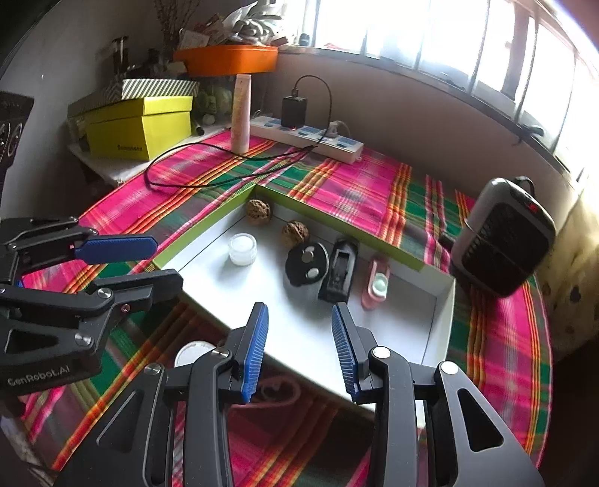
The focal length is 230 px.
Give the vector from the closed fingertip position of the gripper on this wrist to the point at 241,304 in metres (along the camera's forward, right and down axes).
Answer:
(0.060, -0.049, 0.009)

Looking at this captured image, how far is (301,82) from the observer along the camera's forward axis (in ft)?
1.634

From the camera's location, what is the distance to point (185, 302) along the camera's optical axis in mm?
174

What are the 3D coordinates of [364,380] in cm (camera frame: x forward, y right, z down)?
(6.8, 2.3, 4.5)

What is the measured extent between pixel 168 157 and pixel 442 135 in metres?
0.593

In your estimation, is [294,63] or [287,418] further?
[294,63]

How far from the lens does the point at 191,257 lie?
21.0cm

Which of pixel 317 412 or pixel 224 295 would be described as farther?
pixel 224 295

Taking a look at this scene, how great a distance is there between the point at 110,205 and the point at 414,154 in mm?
633

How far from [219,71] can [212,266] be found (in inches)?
18.58

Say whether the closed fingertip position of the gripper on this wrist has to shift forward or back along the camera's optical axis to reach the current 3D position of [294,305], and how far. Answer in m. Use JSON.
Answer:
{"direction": "forward", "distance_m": 0.066}

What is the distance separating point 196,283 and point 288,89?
581 millimetres

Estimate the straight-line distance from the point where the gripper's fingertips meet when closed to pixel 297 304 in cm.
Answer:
6.7

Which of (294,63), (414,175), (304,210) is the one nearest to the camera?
(304,210)

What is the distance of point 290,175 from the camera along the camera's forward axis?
339 mm

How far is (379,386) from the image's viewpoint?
0.211 ft

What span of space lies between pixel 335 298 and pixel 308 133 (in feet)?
1.177

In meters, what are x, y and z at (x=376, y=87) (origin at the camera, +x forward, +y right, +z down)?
(0.427, 0.188, -0.394)

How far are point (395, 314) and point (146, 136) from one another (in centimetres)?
47.5

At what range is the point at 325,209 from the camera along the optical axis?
0.948 ft

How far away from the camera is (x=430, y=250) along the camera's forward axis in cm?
26.3

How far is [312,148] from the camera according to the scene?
37.7cm

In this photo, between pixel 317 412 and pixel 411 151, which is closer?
pixel 317 412

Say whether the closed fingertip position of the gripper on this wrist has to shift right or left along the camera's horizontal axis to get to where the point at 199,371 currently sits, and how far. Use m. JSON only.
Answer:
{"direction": "left", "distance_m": 0.035}

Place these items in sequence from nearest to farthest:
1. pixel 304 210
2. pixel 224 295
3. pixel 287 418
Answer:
pixel 287 418 → pixel 224 295 → pixel 304 210

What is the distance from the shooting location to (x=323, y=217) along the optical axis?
232mm

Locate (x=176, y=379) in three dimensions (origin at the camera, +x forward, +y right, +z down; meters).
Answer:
(0.066, -0.044, 0.046)
